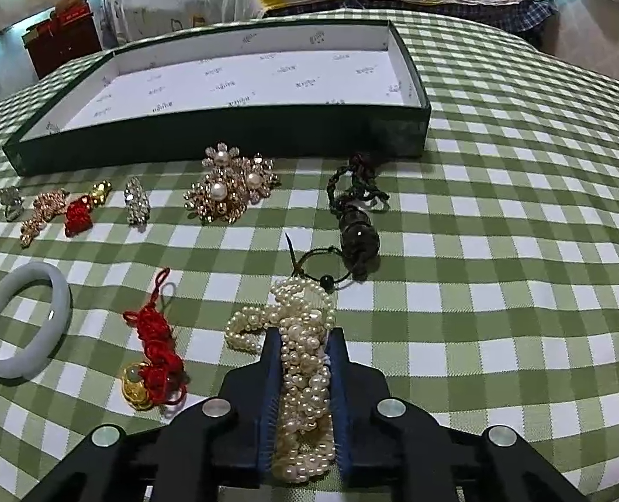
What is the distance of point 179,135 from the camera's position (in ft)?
0.677

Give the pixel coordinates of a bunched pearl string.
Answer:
[300,303]

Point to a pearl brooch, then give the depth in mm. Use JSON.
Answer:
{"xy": [230, 192], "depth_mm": 185}

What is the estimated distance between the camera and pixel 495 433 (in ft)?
0.213

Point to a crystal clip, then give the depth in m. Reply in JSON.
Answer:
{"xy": [136, 201], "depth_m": 0.188}

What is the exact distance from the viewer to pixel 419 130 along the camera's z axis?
0.192m

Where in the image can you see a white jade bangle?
(25, 318)

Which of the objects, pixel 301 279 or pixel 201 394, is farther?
pixel 301 279

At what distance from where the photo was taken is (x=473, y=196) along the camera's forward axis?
7.28 inches

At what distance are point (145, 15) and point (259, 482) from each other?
4.826ft

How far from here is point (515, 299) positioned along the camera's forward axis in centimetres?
14.1

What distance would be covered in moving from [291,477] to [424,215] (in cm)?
13.6

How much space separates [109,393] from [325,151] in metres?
0.173

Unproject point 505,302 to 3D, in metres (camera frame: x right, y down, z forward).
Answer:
(0.086, 0.023, 0.140)

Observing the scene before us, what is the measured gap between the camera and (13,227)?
0.199 meters

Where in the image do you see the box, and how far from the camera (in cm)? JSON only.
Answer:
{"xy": [218, 137], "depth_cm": 20.7}

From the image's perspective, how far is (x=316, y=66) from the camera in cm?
31.1

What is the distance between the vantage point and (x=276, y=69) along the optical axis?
31.1 cm

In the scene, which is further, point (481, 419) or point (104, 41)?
point (104, 41)

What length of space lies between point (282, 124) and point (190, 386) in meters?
0.147

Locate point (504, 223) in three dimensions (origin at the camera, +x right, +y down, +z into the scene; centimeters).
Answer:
(10.3, -1.4, 17.0)

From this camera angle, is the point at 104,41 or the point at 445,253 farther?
the point at 104,41
